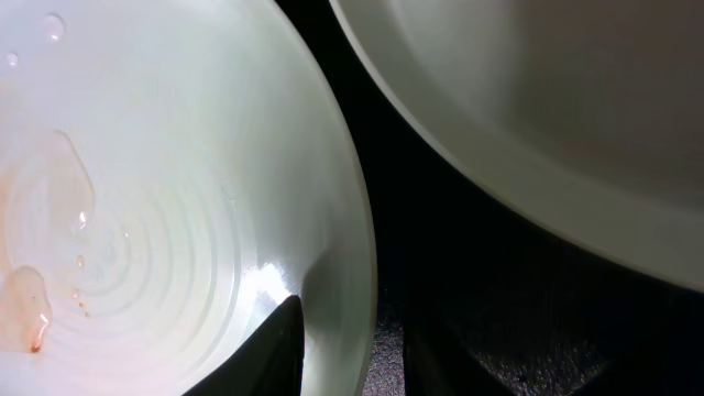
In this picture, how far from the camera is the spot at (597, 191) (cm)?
about 8.1 cm
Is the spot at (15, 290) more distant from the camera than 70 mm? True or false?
true
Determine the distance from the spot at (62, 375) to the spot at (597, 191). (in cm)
about 17.1 cm
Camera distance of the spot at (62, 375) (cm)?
about 12.0 cm
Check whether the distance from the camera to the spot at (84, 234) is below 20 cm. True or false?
true
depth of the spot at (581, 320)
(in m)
about 0.090 m
